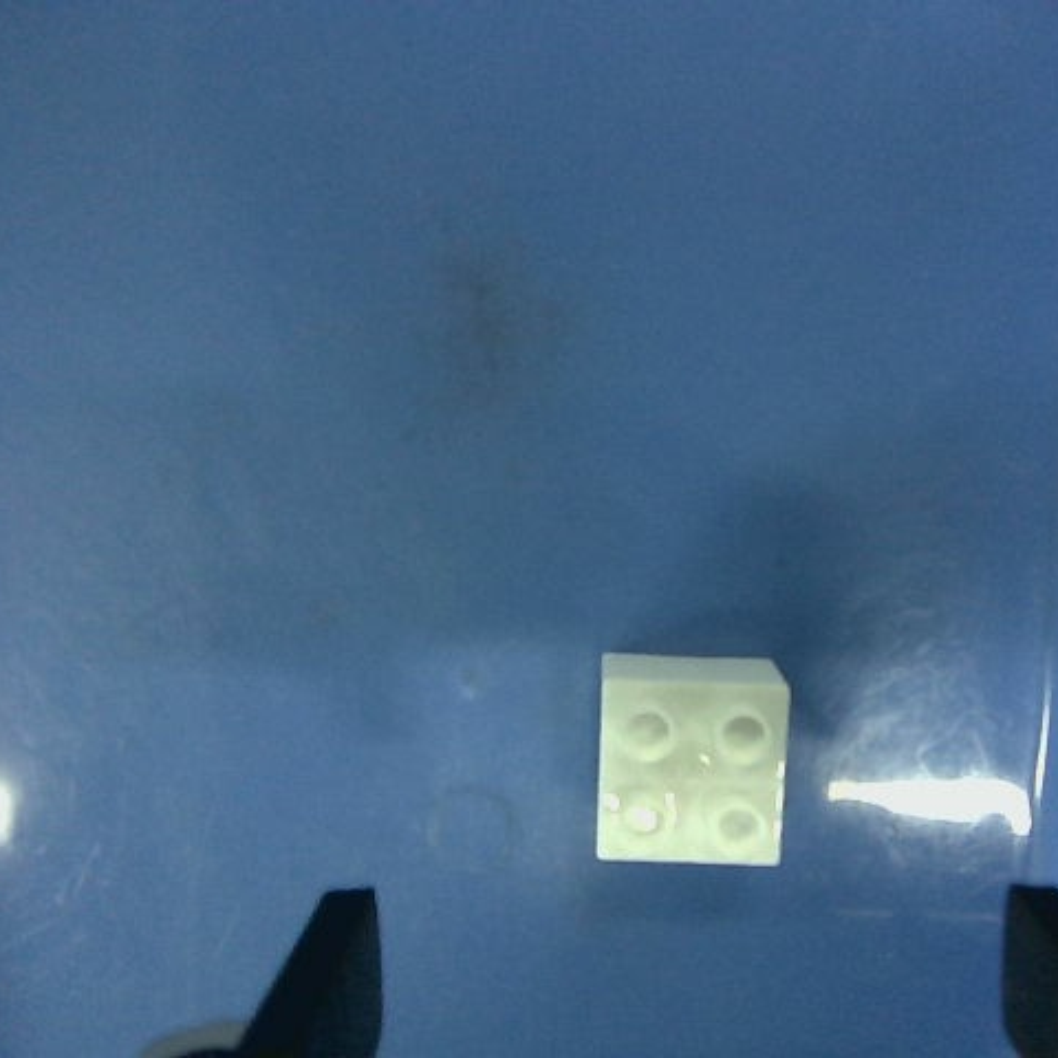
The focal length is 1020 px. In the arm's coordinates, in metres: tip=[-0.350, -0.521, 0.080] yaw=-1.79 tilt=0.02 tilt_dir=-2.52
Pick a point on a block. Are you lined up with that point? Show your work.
Block: pixel (691, 726)
Spot straight below the gripper: (677, 805)
Gap right in the image ≈ 0.003 m
Gap up in the image ≈ 0.016 m
Image right, in the arm's axes = (cos(yaw), sin(yaw)) = (cos(-1.79), sin(-1.79)) = (-0.217, -0.976)
Image up, in the arm's axes = (-sin(yaw), cos(yaw)) = (0.976, -0.217)
Move = gap right * image right + gap up * image up = 0.003 * (-0.217, -0.976) + 0.016 * (0.976, -0.217) = (0.015, -0.006) m
Goal = tip + move = (-0.350, -0.521) + (0.015, -0.006) = (-0.335, -0.527) m
Distance to move = sqrt(0.015^2 + (-0.006)^2) = 0.016 m
Lined up (within 0.02 m)? 0.016 < 0.02, so yes
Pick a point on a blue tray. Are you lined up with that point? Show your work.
Blue tray: pixel (386, 362)
Spot straight below the gripper: (677, 805)
Gap right in the image ≈ -0.060 m
Gap up in the image ≈ 0.087 m
Image right, in the arm's axes = (cos(yaw), sin(yaw)) = (cos(-1.79), sin(-1.79)) = (-0.217, -0.976)
Image up, in the arm's axes = (-sin(yaw), cos(yaw)) = (0.976, -0.217)
Move = gap right * image right + gap up * image up = -0.060 * (-0.217, -0.976) + 0.087 * (0.976, -0.217) = (0.098, 0.040) m
Goal = tip + move = (-0.350, -0.521) + (0.098, 0.040) = (-0.252, -0.481) m
Distance to move = sqrt(0.098^2 + 0.040^2) = 0.106 m
Lined up (within 0.02 m)? 0.106 >= 0.02, so no
